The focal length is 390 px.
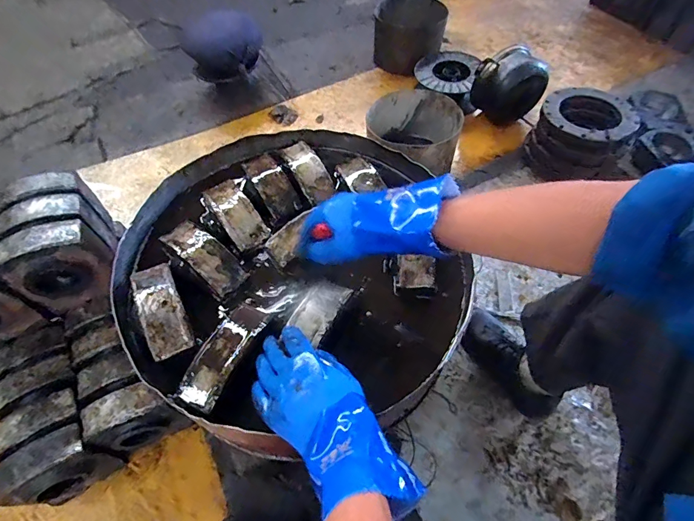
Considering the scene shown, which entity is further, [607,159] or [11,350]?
[607,159]

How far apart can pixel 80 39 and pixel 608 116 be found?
2159 millimetres

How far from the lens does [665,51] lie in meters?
1.843

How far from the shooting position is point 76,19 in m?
1.831

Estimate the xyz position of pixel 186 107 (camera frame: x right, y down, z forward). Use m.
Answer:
(-0.612, -0.584, 1.479)

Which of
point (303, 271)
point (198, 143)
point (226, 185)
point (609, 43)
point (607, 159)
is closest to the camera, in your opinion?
point (303, 271)

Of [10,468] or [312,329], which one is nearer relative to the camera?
[312,329]

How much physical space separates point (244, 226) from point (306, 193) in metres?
0.129

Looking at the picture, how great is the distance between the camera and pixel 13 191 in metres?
0.775

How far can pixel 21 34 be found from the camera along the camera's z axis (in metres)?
1.679

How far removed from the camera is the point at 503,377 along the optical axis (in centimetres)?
89.0

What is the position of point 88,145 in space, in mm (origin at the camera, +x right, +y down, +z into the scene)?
(-927, -412, 1389)

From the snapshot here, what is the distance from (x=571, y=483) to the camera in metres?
0.786

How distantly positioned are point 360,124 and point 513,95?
541 mm

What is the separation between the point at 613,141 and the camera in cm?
112.6

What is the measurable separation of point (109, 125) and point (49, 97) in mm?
410

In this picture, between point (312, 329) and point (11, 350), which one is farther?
point (11, 350)

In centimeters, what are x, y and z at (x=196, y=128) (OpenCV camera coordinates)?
(-56.8, -49.9, 146.1)

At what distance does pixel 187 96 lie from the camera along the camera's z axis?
1.509 m

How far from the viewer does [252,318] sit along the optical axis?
1.984ft

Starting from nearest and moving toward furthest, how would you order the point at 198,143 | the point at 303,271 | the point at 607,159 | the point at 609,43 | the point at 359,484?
1. the point at 359,484
2. the point at 303,271
3. the point at 607,159
4. the point at 198,143
5. the point at 609,43

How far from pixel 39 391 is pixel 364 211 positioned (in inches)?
29.84

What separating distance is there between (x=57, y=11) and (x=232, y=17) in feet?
3.568
